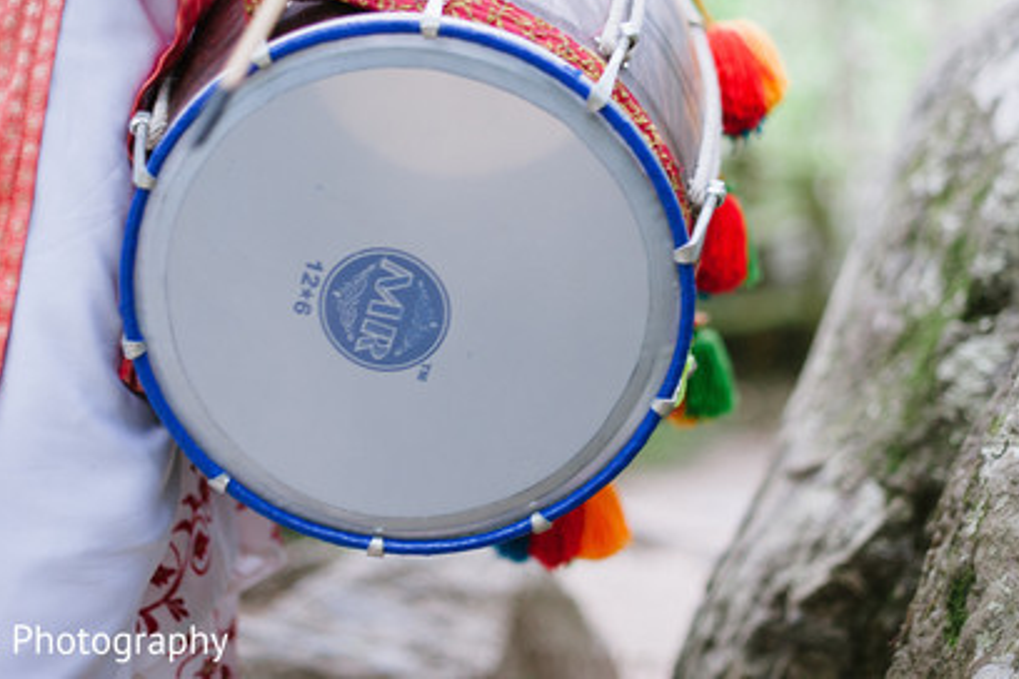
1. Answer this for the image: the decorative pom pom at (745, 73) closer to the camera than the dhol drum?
No
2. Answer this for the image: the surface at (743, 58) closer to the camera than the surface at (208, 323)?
No
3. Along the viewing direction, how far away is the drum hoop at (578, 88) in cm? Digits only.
95.1
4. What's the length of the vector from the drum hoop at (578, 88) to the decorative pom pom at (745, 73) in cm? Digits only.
30.8
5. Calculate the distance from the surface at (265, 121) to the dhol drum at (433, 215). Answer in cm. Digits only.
10.8
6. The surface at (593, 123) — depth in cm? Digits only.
96.1
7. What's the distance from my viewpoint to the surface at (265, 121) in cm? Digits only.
96.2
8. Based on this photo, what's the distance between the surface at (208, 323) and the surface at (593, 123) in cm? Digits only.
25.0
